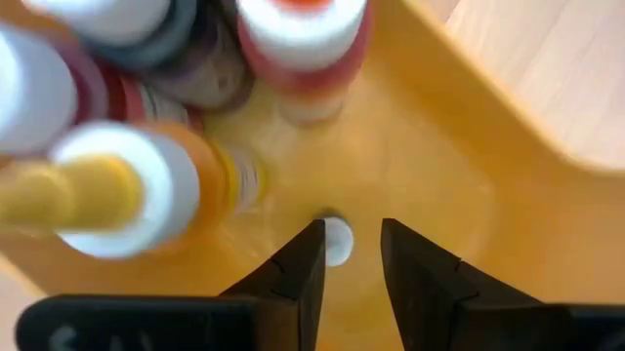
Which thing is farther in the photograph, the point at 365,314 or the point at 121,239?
the point at 365,314

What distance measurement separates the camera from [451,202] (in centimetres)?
16.7

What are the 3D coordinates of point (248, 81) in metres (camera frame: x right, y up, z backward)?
(-0.032, 0.047, -0.153)

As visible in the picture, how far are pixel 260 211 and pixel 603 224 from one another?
5.76 inches

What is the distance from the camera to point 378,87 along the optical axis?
0.16m

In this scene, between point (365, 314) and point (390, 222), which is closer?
point (390, 222)

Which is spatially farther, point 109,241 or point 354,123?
point 354,123

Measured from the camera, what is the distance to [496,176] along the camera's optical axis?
0.533 feet

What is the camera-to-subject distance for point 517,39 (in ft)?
0.54

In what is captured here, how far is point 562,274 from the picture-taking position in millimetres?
130

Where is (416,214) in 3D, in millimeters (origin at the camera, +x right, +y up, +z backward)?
(53, -19, -167)

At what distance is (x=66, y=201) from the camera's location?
0.05 meters

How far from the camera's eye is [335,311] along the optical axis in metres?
0.17

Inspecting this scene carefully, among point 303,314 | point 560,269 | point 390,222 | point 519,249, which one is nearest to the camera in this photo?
point 303,314

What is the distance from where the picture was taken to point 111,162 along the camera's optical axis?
0.07m

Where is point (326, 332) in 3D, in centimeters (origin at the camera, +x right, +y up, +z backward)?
(0.6, -8.2, -16.8)

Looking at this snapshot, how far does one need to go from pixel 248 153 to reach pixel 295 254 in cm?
8.4

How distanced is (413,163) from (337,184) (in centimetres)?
4.1

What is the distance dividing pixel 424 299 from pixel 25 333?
0.223ft

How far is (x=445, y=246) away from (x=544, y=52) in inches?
4.55

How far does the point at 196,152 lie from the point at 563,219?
150 millimetres

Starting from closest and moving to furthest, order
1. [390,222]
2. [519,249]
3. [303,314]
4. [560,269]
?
[303,314] → [390,222] → [560,269] → [519,249]

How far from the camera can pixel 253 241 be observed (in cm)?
16.5
